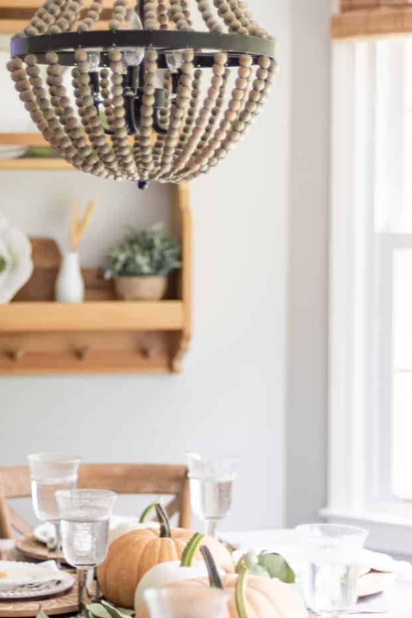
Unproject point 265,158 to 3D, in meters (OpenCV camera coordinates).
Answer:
(0.16, -0.41, 3.62)

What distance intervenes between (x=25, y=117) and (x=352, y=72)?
0.87m

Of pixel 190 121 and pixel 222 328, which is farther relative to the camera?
pixel 222 328

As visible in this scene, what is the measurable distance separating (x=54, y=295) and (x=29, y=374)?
0.22m

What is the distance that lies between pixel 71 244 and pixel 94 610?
1.66m

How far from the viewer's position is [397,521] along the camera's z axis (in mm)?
3456

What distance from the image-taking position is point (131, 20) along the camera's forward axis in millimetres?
1980

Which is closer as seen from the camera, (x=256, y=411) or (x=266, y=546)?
(x=266, y=546)

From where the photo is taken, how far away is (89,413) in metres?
3.57

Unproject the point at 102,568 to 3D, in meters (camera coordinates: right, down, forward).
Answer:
(-0.17, 0.43, 2.16)

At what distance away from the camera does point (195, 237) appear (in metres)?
3.63

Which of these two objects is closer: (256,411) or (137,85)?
(137,85)

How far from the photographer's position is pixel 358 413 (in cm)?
356

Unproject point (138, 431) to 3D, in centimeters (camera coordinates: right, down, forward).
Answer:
(-19, 33, 361)

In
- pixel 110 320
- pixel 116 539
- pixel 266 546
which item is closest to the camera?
pixel 116 539

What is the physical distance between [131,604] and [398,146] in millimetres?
1790

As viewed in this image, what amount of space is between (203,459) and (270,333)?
131 centimetres

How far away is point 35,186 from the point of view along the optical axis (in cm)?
354

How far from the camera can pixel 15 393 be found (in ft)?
11.6

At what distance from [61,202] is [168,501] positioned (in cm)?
86

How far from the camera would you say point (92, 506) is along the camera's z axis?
204cm

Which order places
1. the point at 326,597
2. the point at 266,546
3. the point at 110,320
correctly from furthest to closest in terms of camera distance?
the point at 110,320, the point at 266,546, the point at 326,597

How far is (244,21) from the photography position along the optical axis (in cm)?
194
